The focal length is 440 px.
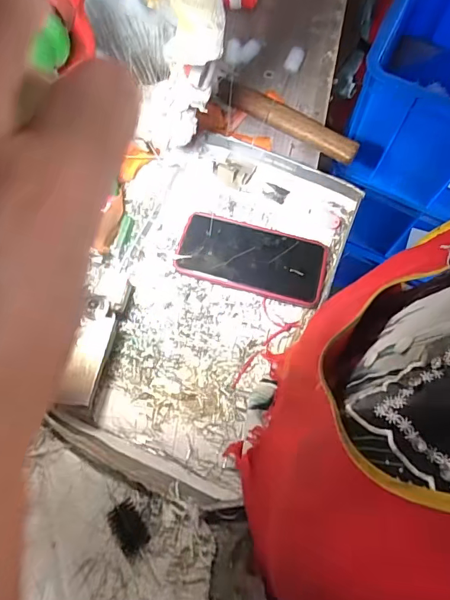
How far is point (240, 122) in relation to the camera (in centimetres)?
55.0

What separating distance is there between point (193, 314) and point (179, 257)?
63 millimetres

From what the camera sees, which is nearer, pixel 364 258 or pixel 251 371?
pixel 251 371

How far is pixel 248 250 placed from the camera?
478 millimetres

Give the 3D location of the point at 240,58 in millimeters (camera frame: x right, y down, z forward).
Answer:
(20, -331, 571)

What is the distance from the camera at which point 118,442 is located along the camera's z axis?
427mm

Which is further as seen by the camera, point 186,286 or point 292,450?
point 186,286

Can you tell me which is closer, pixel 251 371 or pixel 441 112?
pixel 251 371

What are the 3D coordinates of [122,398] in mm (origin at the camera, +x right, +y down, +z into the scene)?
(-97, 94, 441)

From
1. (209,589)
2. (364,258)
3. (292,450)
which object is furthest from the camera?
(364,258)

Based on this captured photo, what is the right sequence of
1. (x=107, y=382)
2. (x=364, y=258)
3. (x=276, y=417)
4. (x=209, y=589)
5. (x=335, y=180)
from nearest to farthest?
(x=276, y=417)
(x=209, y=589)
(x=107, y=382)
(x=335, y=180)
(x=364, y=258)

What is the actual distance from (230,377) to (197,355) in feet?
0.13

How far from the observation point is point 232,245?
1.571 ft

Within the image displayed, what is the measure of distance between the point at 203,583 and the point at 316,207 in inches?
15.29

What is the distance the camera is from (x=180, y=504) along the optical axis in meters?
0.38

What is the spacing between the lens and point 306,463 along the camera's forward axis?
0.886 ft

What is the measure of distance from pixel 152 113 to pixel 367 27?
93.1cm

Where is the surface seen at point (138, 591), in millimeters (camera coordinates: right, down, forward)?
(-71, 244, 400)

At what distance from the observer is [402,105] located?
0.57 meters

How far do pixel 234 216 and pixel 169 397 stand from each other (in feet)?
0.70

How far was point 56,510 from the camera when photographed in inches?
16.52

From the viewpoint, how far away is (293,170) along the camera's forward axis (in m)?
0.51
